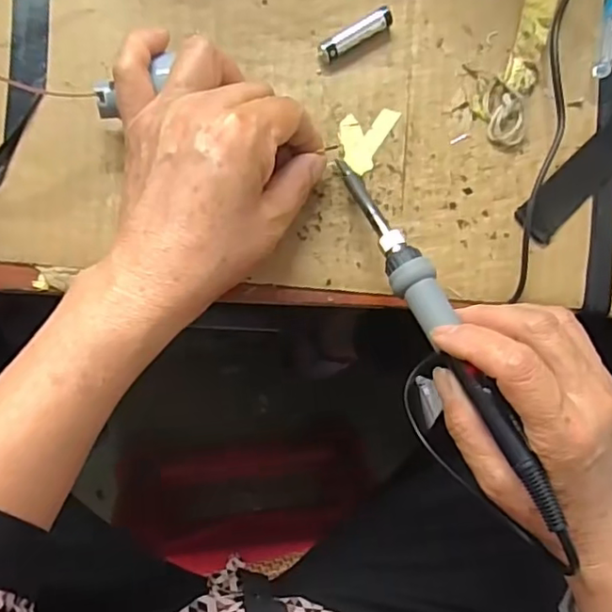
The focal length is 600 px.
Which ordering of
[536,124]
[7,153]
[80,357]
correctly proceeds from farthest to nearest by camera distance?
[536,124] → [7,153] → [80,357]

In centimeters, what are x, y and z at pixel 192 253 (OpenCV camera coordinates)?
(-4.8, -2.1, 25.8)

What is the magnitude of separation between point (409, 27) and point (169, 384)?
798 mm

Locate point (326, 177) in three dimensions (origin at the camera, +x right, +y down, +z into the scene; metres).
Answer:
(0.012, -0.069, 0.335)

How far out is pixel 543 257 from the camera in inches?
13.41

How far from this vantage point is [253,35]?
33.7cm

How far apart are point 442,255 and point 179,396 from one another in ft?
2.560

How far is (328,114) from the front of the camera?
33.9cm

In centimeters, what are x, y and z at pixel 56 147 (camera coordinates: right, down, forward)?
(-12.6, -7.8, 31.7)

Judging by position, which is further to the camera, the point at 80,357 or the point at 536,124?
the point at 536,124

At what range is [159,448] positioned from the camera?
1.013 metres

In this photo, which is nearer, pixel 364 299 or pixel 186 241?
pixel 186 241

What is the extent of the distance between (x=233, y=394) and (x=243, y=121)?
840 millimetres

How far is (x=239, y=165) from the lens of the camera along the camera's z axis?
258 mm

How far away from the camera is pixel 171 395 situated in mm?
1029

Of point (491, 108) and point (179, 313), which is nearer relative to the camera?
point (179, 313)

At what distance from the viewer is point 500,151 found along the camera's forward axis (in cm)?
34.4

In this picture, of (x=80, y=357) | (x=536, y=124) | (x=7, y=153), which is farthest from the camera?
(x=536, y=124)

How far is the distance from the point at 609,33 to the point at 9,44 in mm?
319

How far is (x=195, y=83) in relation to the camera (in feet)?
0.937

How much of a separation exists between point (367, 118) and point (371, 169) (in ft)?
0.095

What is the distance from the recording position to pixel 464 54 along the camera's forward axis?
0.347 meters

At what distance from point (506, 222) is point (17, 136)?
26.1cm
